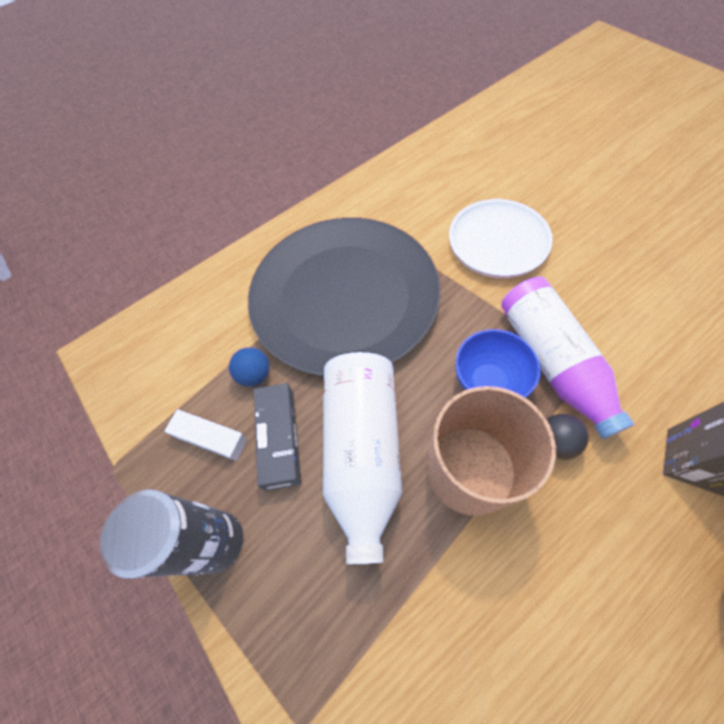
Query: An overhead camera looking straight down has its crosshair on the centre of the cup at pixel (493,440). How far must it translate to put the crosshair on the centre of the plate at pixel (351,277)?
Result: 24 centimeters.
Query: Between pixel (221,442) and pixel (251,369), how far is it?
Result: 8 centimeters.
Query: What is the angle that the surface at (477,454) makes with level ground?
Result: 0 degrees.
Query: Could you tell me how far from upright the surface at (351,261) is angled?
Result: 90 degrees.
